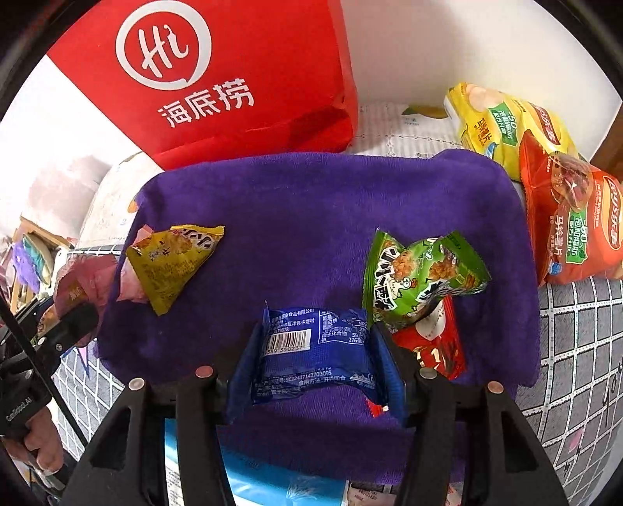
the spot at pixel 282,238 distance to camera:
0.181 m
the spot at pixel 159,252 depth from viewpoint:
0.150 m
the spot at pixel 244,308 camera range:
0.171 m
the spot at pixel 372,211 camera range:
0.168 m
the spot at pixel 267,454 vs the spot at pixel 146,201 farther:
the spot at pixel 146,201
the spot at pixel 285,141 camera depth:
0.183 m
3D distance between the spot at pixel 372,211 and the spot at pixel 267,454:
0.179 m
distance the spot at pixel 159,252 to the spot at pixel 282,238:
0.097 m
